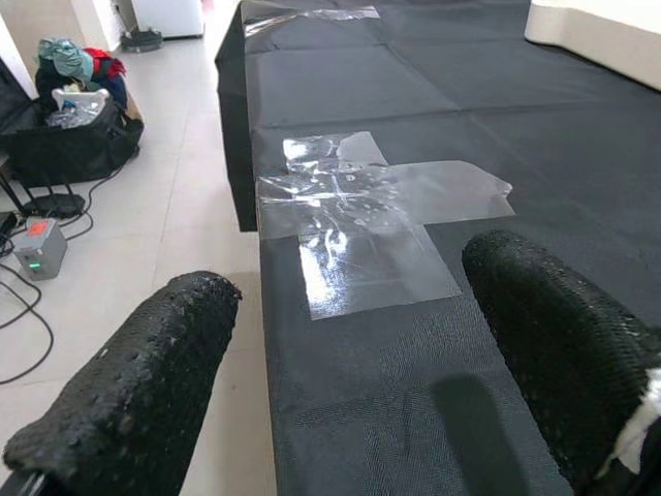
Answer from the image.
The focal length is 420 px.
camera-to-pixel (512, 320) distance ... 8.1cm.
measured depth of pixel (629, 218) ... 19.5cm.
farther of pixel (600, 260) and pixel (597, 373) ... Pixel (600, 260).
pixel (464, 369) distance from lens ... 13.3cm.
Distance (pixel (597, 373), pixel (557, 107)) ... 29.8cm.
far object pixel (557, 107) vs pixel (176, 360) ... Pixel (557, 107).
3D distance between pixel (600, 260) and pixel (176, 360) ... 17.0cm.
